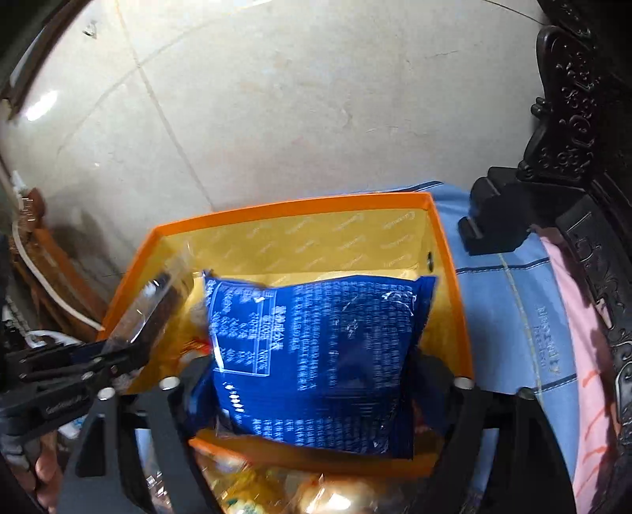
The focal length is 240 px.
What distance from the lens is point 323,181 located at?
0.959 ft

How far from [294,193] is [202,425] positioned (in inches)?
11.33

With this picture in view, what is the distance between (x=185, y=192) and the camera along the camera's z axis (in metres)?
0.312

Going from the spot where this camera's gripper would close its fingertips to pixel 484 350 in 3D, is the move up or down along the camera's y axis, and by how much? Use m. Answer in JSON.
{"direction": "down", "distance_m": 0.056}

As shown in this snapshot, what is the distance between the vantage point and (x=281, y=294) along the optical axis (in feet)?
0.303

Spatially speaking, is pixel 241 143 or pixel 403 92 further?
pixel 241 143

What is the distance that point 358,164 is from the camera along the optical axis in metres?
0.269

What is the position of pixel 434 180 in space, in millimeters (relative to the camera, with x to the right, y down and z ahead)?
(150, -111, 271)

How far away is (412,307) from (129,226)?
49.9 centimetres

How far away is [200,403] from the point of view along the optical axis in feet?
0.224

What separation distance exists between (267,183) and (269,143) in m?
0.058

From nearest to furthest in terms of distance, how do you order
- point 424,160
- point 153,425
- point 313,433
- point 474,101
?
1. point 153,425
2. point 313,433
3. point 474,101
4. point 424,160

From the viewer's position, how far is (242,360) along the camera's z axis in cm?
8.3

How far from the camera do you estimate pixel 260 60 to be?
17.0 centimetres

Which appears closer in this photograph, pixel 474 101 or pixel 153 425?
pixel 153 425

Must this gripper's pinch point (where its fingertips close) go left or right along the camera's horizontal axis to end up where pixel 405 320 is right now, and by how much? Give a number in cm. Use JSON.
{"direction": "right", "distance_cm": 3.4}

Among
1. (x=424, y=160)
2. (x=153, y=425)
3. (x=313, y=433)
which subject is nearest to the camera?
(x=153, y=425)

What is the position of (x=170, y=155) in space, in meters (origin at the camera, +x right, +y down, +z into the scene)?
(-0.195, -0.149, 0.259)

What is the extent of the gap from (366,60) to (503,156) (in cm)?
20.5

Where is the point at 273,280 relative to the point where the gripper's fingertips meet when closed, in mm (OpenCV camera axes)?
(-53, -22, 166)

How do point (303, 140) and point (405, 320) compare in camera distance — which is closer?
point (405, 320)

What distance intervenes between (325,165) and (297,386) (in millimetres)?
254

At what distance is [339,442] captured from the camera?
0.078 meters

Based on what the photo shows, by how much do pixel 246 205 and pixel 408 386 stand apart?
0.311 m

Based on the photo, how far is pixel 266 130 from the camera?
0.239 metres

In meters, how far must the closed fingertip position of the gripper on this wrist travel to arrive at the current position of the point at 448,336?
0.098

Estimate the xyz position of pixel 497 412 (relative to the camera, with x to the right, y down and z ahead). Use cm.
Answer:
(6.1, 4.9, 5.4)
